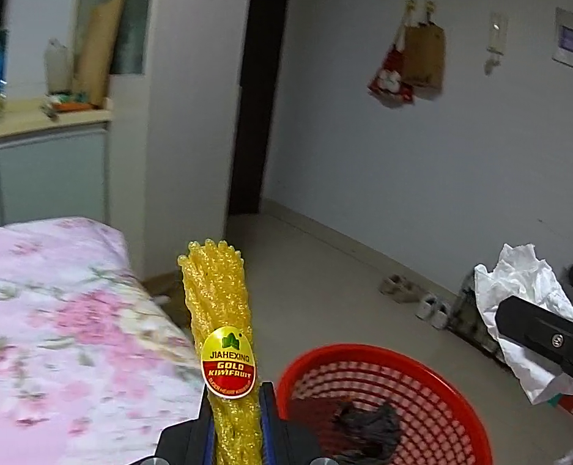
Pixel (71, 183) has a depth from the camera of 1.095 metres.
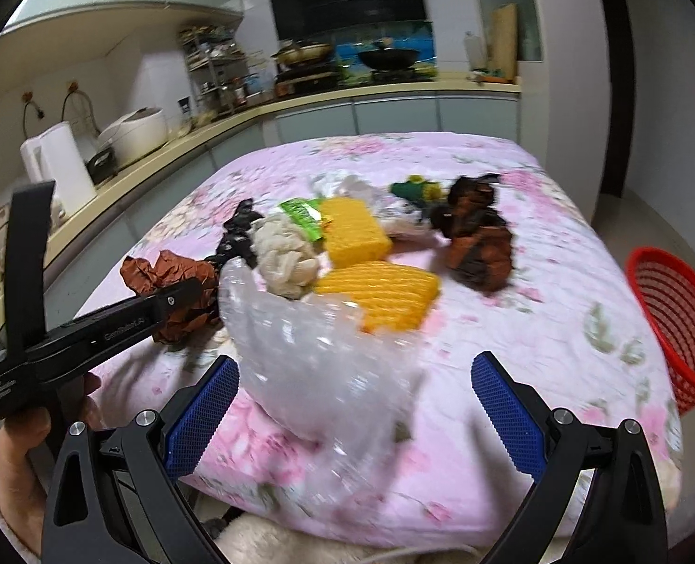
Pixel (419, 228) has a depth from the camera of 0.237 metres.
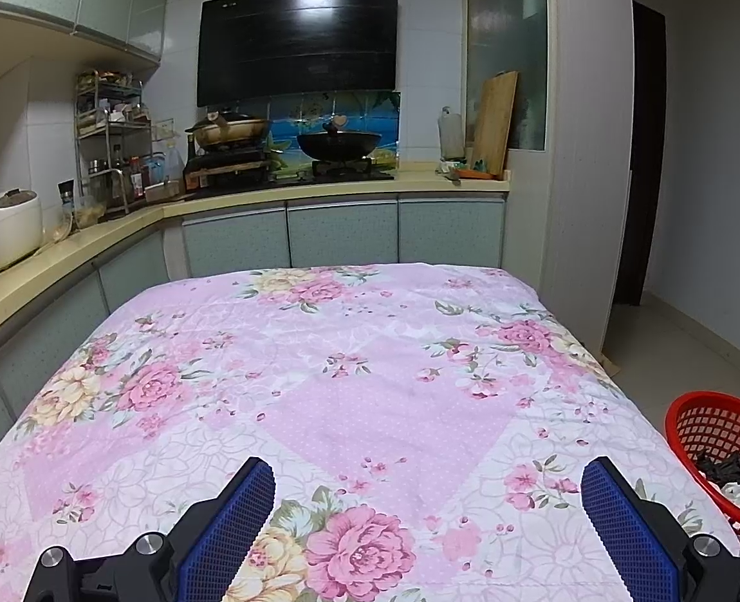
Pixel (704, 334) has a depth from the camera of 1.674 metres.
